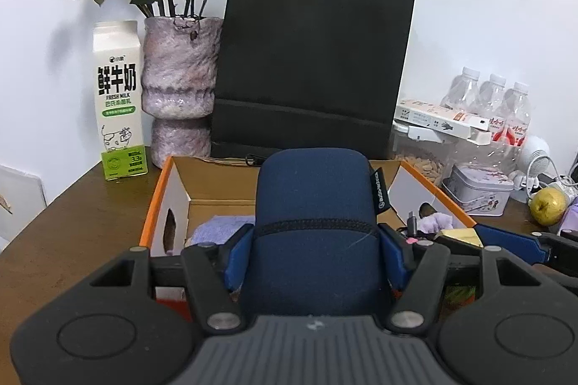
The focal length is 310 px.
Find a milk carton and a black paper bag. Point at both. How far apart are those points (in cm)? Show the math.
Milk carton: at (116, 44), depth ≈ 35.0 cm
Black paper bag: at (314, 42), depth ≈ 39.8 cm
Gap in the image plane ≈ 27.4 cm
Depth gap = 39.8 - 35.0 = 4.8 cm
Distance = √(gap in the image plane² + depth gap²) = √(27.4² + 4.8²) = 27.8 cm
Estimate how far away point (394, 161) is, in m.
0.448
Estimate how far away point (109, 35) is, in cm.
34.8
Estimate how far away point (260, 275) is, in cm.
11.8
